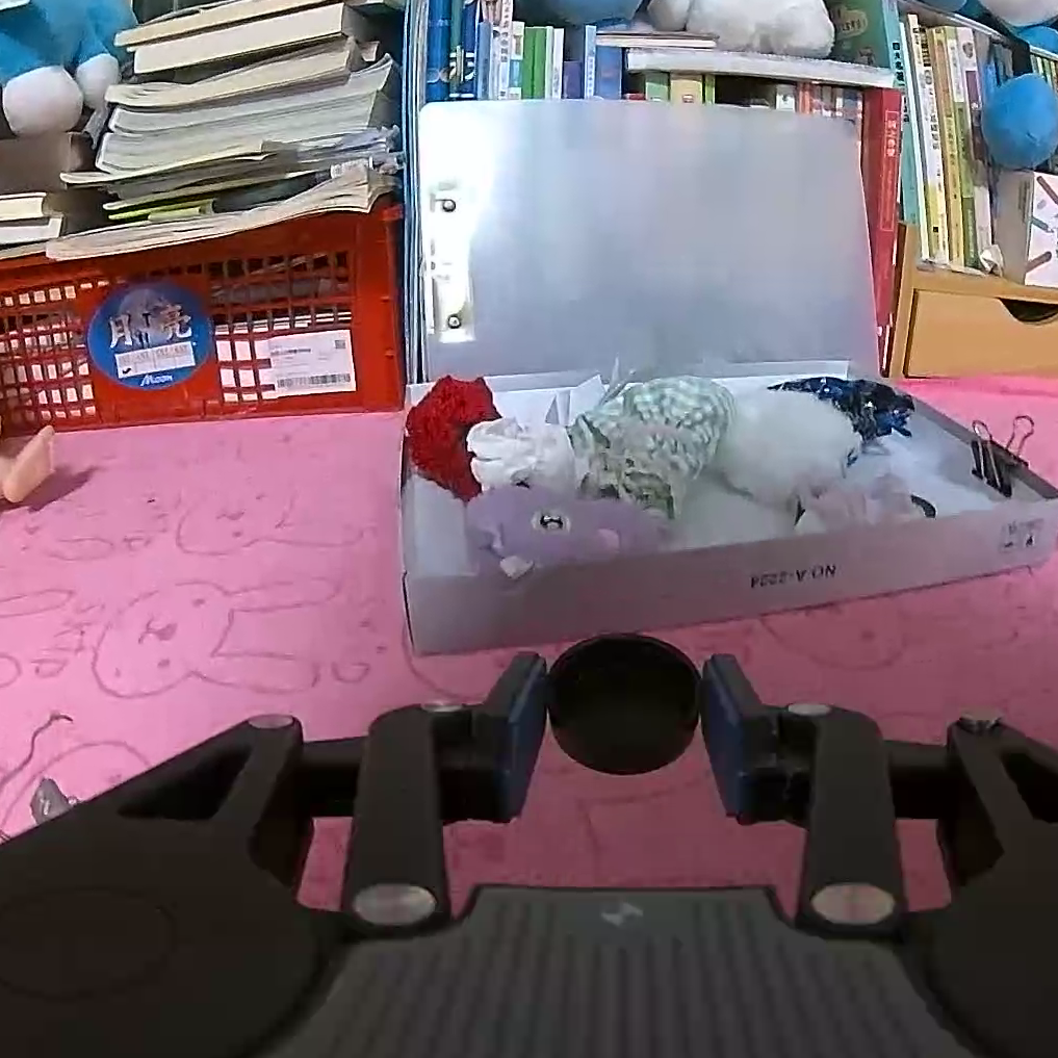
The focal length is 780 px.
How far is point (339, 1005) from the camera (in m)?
0.046
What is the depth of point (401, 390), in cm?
51.0
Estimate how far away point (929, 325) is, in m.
0.566
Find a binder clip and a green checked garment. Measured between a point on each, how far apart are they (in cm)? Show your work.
Binder clip: at (992, 460), depth ~ 37.5 cm
Green checked garment: at (646, 441), depth ~ 37.2 cm
Gap in the image plane ~ 18.2 cm
Depth gap = 37.5 - 37.2 = 0.3 cm
Distance = sqrt(gap in the image plane**2 + depth gap**2) = sqrt(18.2**2 + 0.3**2) = 18.2 cm
